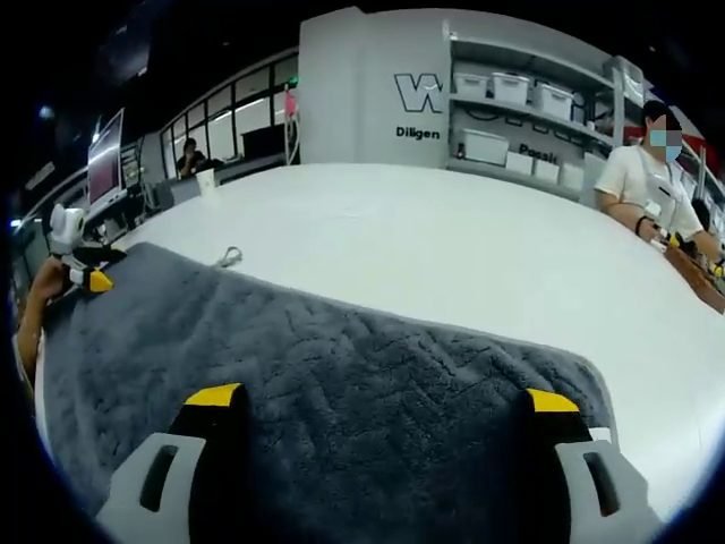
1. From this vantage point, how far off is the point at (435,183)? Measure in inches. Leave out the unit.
23.0
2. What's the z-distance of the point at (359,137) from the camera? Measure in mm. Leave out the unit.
2273
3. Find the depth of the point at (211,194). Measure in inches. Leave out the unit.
25.1
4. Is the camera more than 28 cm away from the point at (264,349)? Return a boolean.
False
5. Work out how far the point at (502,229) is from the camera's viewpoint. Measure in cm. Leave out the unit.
32.2
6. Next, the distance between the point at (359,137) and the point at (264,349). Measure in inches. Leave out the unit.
106.1
